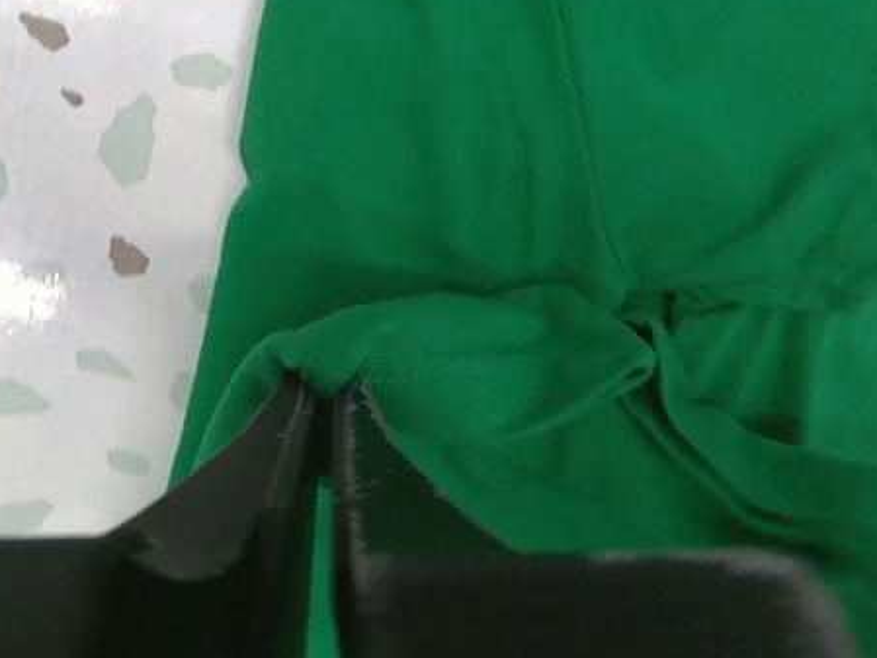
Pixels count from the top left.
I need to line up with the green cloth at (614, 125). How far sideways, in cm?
6.9 right
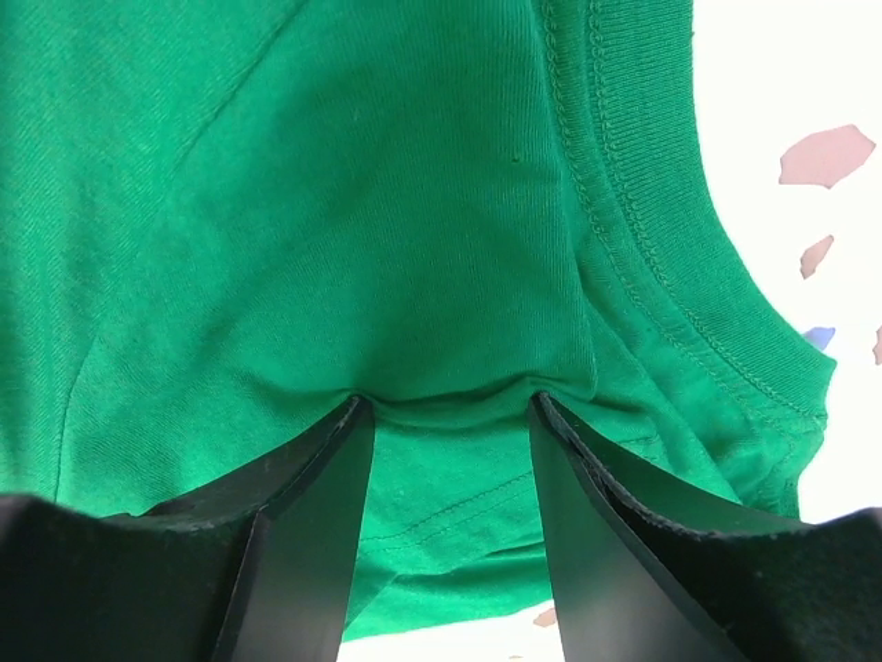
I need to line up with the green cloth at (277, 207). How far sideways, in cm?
3.5 left
